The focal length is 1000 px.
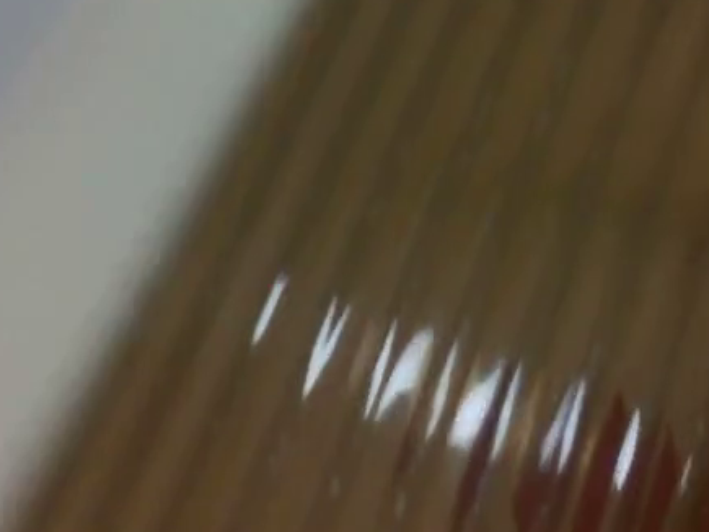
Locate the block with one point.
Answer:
(592, 492)

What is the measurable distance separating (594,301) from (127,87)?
0.25 meters

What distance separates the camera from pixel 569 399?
13.58 inches

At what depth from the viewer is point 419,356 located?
37.2 cm

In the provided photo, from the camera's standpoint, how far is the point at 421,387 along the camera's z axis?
1.201ft

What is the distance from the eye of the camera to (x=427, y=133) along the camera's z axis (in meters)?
0.41

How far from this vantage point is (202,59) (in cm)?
47.4

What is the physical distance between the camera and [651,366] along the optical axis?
1.110 feet

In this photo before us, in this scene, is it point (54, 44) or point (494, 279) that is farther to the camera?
point (54, 44)

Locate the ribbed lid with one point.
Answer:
(437, 257)

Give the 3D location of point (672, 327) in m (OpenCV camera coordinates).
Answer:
(0.110, 0.021, 0.340)

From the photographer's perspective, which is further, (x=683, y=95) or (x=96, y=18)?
(x=96, y=18)

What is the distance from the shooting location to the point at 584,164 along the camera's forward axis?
0.38 meters

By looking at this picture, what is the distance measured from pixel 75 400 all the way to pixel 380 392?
0.13 m

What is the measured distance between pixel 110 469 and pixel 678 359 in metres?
0.22

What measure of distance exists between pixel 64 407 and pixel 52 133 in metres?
0.13

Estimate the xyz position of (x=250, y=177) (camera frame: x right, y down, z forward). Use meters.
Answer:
(-0.045, -0.038, 0.432)

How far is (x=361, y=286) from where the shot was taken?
1.286 ft
